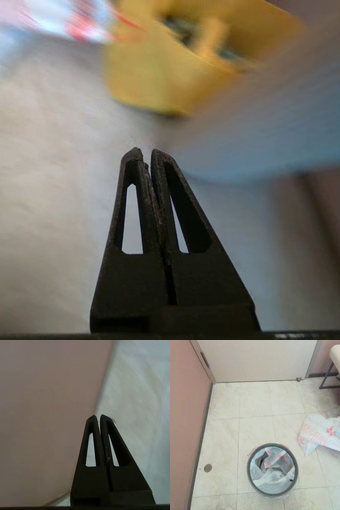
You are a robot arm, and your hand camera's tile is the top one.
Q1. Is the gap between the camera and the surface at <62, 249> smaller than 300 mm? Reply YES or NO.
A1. NO.

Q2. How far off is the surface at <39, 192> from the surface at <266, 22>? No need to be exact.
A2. 569 mm.

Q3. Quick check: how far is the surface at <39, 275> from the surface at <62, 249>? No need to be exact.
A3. 72 mm.

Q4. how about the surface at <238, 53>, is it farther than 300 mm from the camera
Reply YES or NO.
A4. YES.

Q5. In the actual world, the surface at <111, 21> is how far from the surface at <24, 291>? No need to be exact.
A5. 588 mm.

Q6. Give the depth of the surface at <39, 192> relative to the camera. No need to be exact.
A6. 654 mm.

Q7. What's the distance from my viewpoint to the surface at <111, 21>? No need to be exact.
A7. 581 mm.

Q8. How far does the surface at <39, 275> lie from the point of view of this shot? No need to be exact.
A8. 630 mm.

